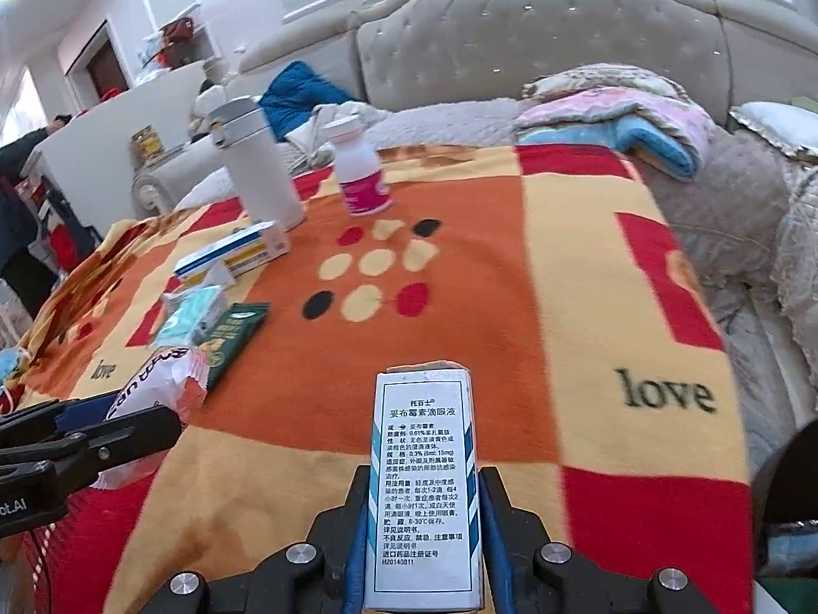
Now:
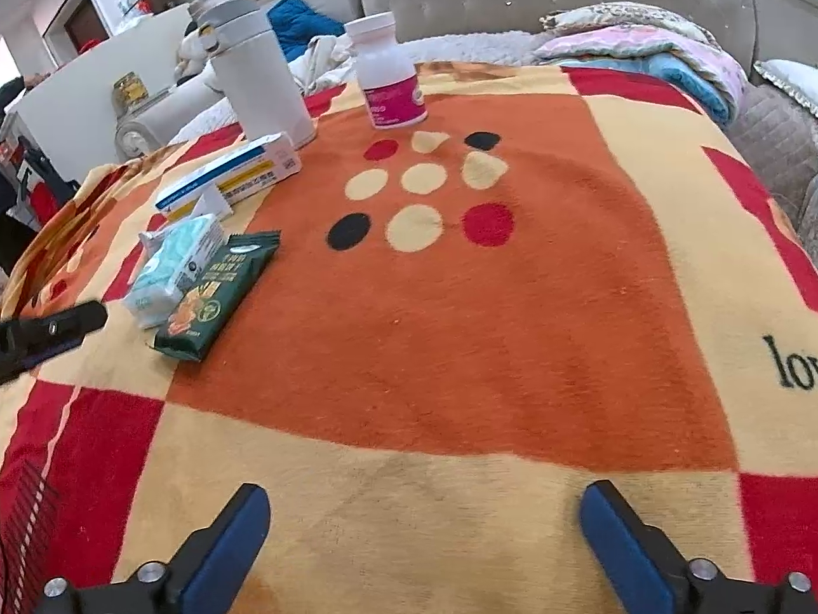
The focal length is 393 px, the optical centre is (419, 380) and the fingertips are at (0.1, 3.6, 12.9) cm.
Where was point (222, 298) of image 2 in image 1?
[225, 351]
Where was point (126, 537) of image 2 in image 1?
[140, 517]
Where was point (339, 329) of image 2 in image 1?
[302, 374]
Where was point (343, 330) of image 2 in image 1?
[304, 375]
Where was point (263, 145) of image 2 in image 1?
[259, 231]
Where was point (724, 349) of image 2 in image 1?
[575, 381]
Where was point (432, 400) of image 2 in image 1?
[354, 420]
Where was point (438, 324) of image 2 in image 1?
[366, 372]
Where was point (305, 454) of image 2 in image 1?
[272, 456]
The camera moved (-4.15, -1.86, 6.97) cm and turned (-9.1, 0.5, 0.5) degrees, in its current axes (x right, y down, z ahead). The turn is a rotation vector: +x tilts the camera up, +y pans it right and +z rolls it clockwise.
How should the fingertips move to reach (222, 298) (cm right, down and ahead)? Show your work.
Same point in image 1: (225, 351)
Lens distortion: too large to triangulate
Depth ≈ 19.3 cm
Right of the camera ≈ -10.8 cm
Down from the camera ≈ -4.5 cm
Offset = (right, down, depth) − fingertips = (-10.8, -4.5, 19.3) − (0.1, 3.6, 12.9) = (-10.9, -8.1, 6.4) cm
Would the fingertips close on that exact spot? no
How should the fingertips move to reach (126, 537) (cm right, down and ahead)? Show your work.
Same point in image 1: (140, 517)
Lens distortion: large, but it mostly cancels out here
Without the rotation = (140, 517) rotated by (9.1, -0.5, -0.5) degrees = (147, 453)
Parallax in y = 453 − 537 = -84 px
Pixels from centre = 453 − 380 = 73 px
Depth = (focal length × move down − pixels from centre × move ahead) / parallax = (393 × (-1.86) − 73 × 6.97) / (-84) = (-730.98 − 508.81) / (-84) = -1239.79 / (-84) = 14.8 cm
Right of the camera ≈ -15.1 cm
Down from the camera ≈ 8.1 cm
Offset = (right, down, depth) − fingertips = (-15.1, 8.1, 14.8) − (0.1, 3.6, 12.9) = (-15.2, 4.5, 1.9) cm
Would the fingertips close on that exact spot? no
